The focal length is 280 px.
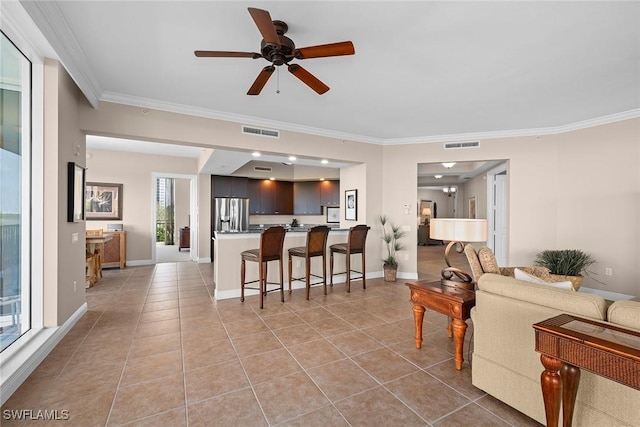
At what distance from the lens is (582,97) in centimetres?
349

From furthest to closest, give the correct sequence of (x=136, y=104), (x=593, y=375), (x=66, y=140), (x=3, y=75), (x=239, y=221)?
(x=239, y=221), (x=136, y=104), (x=66, y=140), (x=3, y=75), (x=593, y=375)

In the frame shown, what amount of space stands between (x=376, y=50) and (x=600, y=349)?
2502 millimetres

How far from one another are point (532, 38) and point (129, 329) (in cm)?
472

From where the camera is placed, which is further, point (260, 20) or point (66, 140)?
point (66, 140)

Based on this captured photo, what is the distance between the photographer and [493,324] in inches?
72.0

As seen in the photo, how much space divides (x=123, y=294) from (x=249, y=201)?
3.97 metres

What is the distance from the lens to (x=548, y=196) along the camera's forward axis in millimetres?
4699

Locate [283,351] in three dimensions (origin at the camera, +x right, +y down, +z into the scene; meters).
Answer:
(-0.33, 1.26, 2.56)

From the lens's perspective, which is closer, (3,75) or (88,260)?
(3,75)

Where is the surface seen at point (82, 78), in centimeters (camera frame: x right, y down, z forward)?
(-237, -135, 280)

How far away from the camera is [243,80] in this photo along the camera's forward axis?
120 inches

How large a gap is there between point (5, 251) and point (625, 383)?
3.88 m

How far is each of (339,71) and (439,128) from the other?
102 inches

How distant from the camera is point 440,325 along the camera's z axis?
3158 millimetres

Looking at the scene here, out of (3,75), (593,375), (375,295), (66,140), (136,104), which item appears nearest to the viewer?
(593,375)

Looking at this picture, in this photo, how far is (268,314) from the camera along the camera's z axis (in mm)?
3492

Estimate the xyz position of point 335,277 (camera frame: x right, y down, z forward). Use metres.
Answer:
(0.28, 1.16, 5.11)

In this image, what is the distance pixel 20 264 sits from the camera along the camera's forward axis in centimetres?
249

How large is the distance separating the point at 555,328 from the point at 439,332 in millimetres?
1840

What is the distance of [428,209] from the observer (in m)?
12.4

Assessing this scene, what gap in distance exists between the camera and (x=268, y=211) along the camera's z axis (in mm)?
8109

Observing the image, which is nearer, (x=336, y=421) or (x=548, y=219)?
(x=336, y=421)
